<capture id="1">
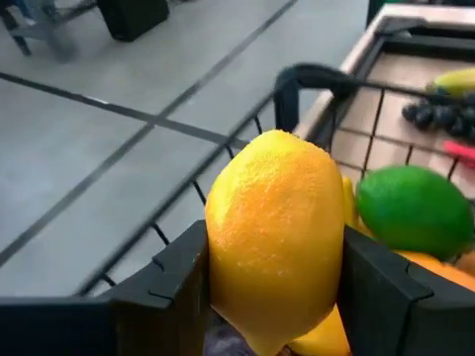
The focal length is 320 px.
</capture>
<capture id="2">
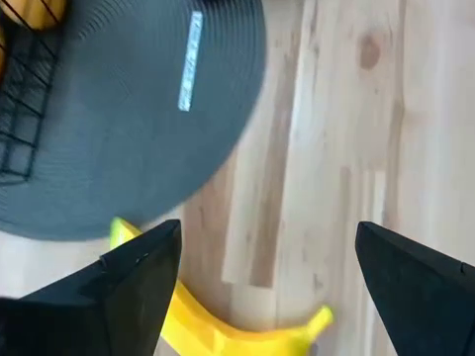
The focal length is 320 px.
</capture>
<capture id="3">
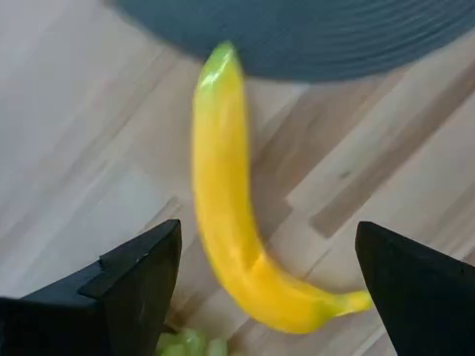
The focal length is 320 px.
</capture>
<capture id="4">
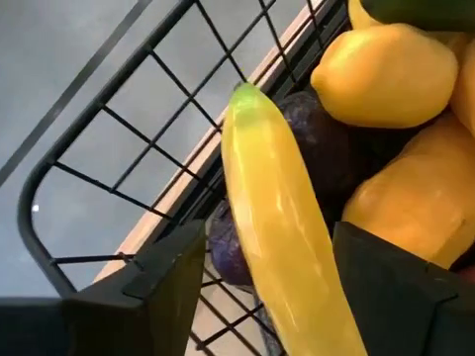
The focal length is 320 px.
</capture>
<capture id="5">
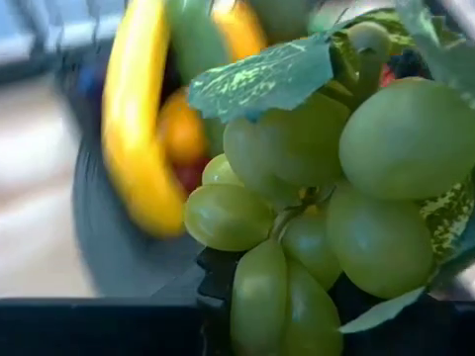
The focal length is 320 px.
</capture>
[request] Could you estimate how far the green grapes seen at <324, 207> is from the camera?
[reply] About 0.08 metres
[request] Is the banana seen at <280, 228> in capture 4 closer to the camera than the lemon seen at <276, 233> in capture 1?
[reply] No
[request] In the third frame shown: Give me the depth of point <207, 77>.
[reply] About 0.18 metres
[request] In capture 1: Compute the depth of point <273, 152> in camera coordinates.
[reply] About 0.09 metres
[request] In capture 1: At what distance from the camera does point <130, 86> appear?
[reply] About 2.37 metres
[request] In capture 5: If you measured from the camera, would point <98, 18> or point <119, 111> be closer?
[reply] Point <119, 111>
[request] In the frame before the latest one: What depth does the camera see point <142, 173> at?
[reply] About 1.20 metres
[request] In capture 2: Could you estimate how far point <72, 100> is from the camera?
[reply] About 0.30 metres
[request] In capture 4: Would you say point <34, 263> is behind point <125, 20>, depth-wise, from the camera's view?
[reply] No
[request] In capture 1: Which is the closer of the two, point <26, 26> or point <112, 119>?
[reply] Point <112, 119>
